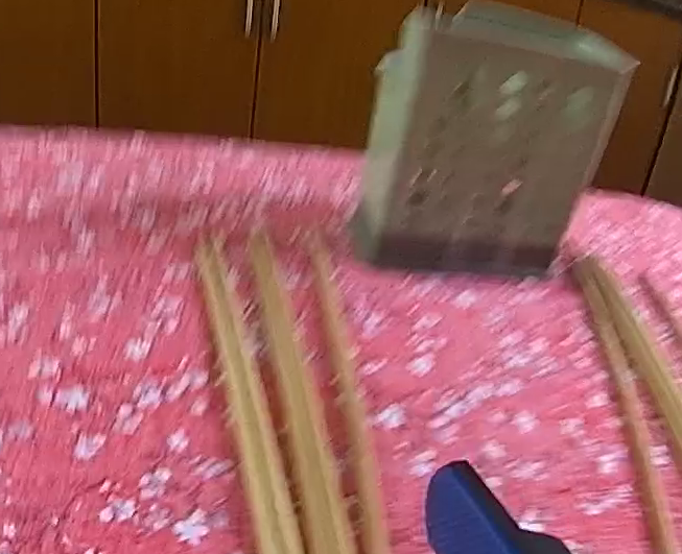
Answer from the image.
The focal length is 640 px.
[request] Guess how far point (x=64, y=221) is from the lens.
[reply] 33.4 cm.
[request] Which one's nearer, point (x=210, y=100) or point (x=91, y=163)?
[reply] Point (x=91, y=163).
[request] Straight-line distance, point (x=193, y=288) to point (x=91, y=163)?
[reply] 15.2 cm.
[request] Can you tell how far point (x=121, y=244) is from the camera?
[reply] 32.6 cm.
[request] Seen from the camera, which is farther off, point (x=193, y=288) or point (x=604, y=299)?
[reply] Point (x=604, y=299).
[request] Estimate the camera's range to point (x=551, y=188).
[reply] 35.3 cm.
